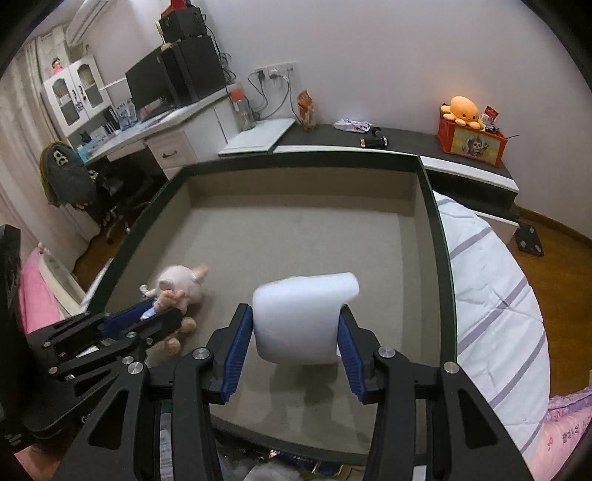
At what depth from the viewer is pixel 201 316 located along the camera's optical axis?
0.184m

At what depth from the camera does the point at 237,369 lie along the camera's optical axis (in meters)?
0.079

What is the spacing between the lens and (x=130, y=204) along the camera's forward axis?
159.0 cm

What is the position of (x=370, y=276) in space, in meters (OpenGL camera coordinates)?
(0.064, -0.019, -0.177)

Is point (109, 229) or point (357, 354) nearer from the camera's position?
point (357, 354)

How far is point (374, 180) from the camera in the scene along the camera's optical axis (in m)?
0.209

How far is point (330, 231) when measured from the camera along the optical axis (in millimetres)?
215

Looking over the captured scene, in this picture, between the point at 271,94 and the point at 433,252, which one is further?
the point at 271,94

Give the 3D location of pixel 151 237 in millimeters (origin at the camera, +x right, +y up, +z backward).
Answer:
(-161, 19, -227)

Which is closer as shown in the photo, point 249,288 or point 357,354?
point 357,354

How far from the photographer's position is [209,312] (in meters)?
0.185

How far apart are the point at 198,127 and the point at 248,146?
0.886 feet

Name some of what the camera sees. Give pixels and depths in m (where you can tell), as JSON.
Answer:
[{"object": "white striped quilt", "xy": [492, 296]}, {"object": "orange plush", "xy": [463, 111], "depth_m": 0.614}, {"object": "pink plush toy", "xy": [178, 285], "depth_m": 0.167}, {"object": "grey floor", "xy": [296, 229], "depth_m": 0.225}]

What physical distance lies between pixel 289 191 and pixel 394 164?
0.383ft

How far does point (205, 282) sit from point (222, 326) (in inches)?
2.07

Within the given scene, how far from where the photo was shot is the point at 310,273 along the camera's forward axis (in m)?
0.190

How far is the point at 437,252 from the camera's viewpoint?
12.7 cm

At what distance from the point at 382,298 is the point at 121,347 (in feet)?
0.593
